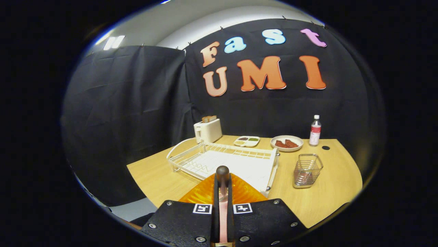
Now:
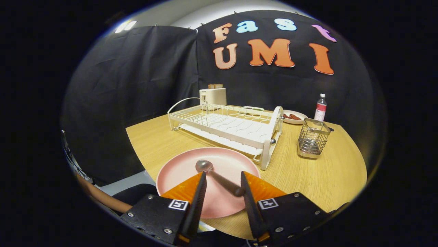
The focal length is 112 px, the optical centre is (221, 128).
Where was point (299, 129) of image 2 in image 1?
[294, 158]
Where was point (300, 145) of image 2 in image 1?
[295, 178]
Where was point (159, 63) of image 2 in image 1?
[151, 93]
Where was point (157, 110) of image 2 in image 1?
[154, 143]
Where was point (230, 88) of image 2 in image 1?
[223, 117]
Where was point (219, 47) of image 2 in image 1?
[208, 71]
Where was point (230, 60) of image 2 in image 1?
[221, 86]
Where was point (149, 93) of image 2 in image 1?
[144, 125]
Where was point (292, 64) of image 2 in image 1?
[283, 85]
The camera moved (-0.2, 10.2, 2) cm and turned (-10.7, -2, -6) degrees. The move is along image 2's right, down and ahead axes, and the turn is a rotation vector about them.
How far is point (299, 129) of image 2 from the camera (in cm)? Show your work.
Match in image 1: (294, 158)
Lens distortion: too large to triangulate
Estimated depth ≈ 40.3 cm
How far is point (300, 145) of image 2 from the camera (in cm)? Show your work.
Match in image 1: (295, 178)
Lens distortion: too large to triangulate
Estimated depth ≈ 25.2 cm
